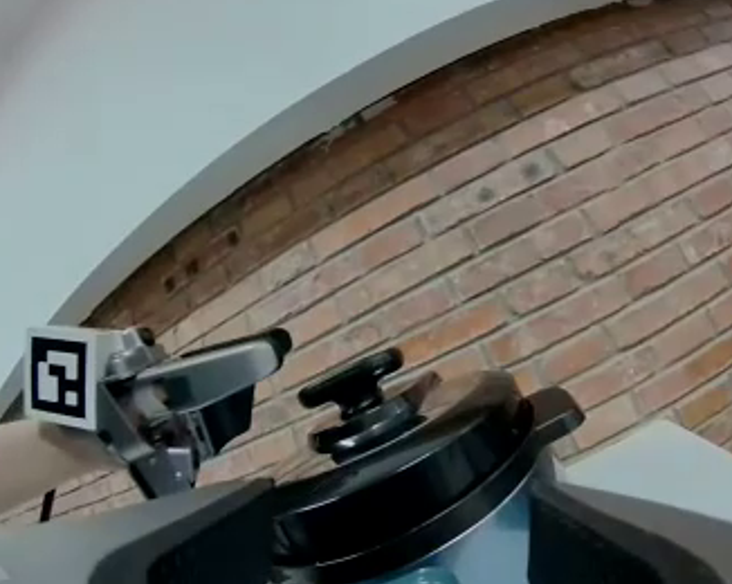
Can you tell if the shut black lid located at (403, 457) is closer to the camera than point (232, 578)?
no
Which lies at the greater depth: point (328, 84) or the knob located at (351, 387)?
point (328, 84)
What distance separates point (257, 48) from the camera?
51.7 centimeters
